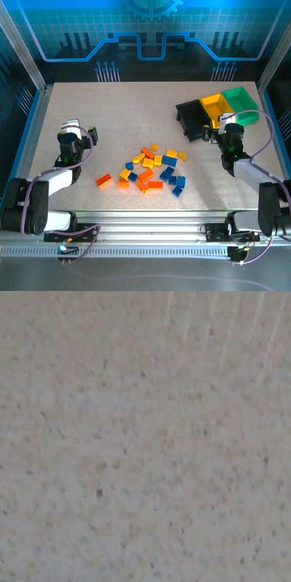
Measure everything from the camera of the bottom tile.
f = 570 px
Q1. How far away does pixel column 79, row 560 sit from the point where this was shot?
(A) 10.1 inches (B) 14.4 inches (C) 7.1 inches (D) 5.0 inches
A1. A

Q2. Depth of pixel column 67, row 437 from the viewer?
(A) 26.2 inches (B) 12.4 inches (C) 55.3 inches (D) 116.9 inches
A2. B

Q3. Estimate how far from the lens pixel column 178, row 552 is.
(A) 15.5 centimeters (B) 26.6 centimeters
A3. B

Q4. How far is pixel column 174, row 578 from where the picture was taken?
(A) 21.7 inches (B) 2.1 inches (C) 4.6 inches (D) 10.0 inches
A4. D

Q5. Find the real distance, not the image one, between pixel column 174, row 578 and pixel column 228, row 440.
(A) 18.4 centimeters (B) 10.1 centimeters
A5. B

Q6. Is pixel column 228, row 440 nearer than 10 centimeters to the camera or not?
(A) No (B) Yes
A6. A

